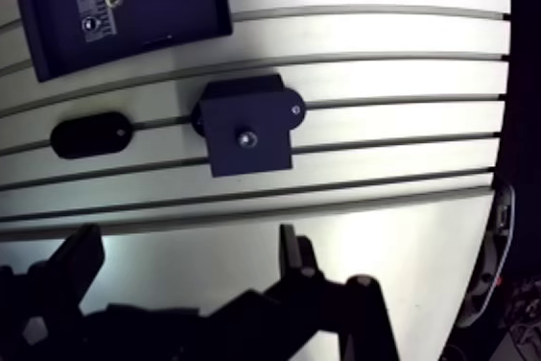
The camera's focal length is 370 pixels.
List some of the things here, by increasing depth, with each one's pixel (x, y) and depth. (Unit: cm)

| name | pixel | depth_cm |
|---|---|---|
| dark blue square block | [246, 125] | 31.5 |
| silver metal bolt | [89, 23] | 31.5 |
| silver metal bolt | [247, 139] | 32.0 |
| dark blue tray | [64, 36] | 32.5 |
| black oval plate | [107, 132] | 37.4 |

